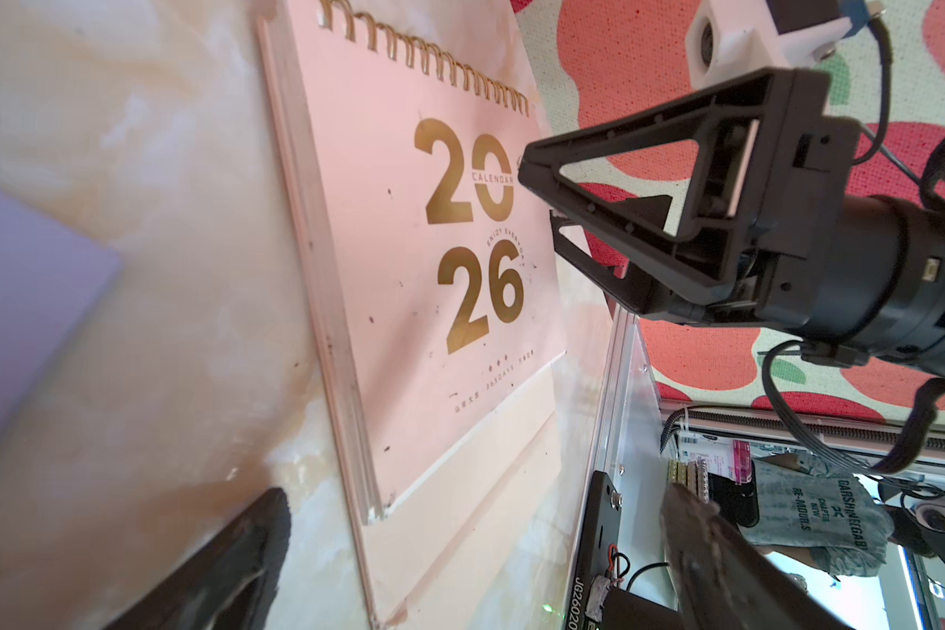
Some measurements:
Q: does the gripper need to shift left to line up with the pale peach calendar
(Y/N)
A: Y
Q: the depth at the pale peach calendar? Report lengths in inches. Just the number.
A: 5.1
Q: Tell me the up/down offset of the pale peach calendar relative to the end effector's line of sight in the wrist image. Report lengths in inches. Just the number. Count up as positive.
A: +1.8
